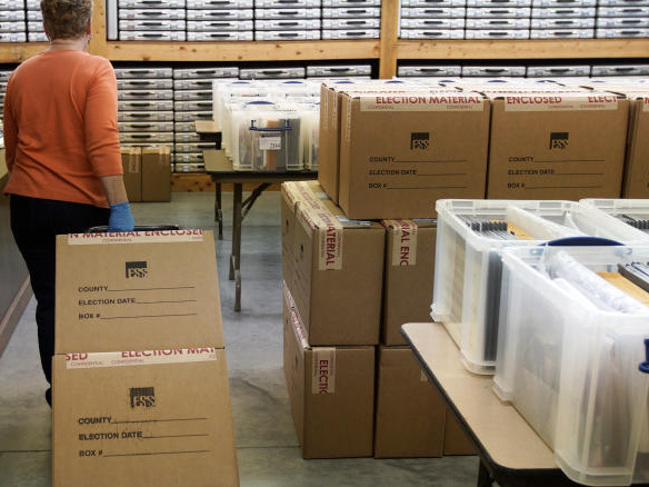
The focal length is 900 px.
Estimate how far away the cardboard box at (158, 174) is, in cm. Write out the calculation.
Opposite edges: (157, 146), (157, 202)
True size ≈ 37.6 cm
Apparent size = 202 − 146 = 56 px
Depth = focal length × true size ÷ apparent size = 900 × 37.6 ÷ 56 = 604.3 cm
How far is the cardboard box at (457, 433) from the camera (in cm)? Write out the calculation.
Opposite edges: (451, 410), (451, 456)
True size ≈ 14.7 cm
Apparent size = 456 − 410 = 46 px
Depth = focal length × true size ÷ apparent size = 900 × 14.7 ÷ 46 = 287.6 cm
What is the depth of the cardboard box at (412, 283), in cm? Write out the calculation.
Opposite edges: (405, 220), (403, 344)
True size ≈ 37.5 cm
Apparent size = √((405 − 403)² + (344 − 220)²) = 124 px
Depth = focal length × true size ÷ apparent size = 900 × 37.5 ÷ 124 = 272.2 cm
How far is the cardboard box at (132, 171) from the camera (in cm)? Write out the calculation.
Opposite edges: (131, 147), (132, 202)
True size ≈ 36.3 cm
Apparent size = √((132 − 131)² + (202 − 147)²) = 55 px
Depth = focal length × true size ÷ apparent size = 900 × 36.3 ÷ 55 = 594.0 cm
